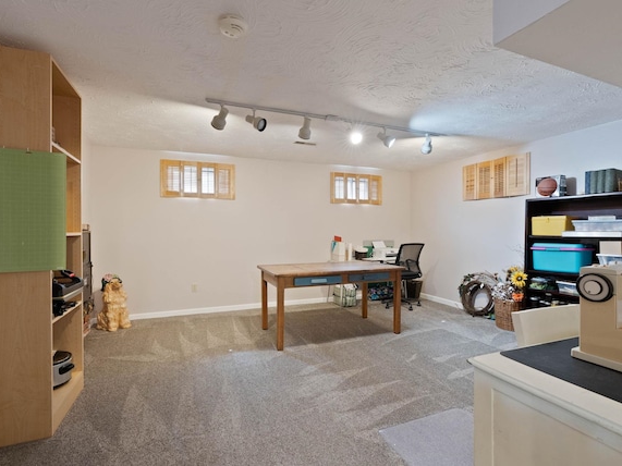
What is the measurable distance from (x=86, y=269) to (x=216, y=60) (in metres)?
2.90

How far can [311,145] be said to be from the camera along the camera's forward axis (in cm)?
421

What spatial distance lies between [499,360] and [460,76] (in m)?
2.00

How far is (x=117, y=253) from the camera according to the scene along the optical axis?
14.1 ft

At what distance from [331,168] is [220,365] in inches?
143

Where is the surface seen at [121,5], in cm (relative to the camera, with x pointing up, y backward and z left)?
(111, -156, 93)

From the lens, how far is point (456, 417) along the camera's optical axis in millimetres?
2113

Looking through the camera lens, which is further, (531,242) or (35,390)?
(531,242)

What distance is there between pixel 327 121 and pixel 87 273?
317cm

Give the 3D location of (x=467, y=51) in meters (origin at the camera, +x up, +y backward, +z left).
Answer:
(1.11, -1.97, -0.95)

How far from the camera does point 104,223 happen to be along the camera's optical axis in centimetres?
425

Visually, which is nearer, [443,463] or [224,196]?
[443,463]

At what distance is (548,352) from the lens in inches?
46.6

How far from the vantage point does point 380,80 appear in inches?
91.8

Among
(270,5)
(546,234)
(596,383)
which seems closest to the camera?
(596,383)

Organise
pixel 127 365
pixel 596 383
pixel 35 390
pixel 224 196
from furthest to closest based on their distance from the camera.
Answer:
pixel 224 196 → pixel 127 365 → pixel 35 390 → pixel 596 383

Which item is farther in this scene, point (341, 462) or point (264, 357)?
point (264, 357)

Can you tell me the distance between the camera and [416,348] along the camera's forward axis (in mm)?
3325

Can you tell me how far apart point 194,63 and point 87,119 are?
1.78 meters

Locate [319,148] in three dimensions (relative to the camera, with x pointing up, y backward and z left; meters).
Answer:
(1.15, -4.37, -0.12)

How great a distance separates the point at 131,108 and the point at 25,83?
1092 mm

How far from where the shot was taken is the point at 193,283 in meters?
4.66

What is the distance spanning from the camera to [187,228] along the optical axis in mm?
4629
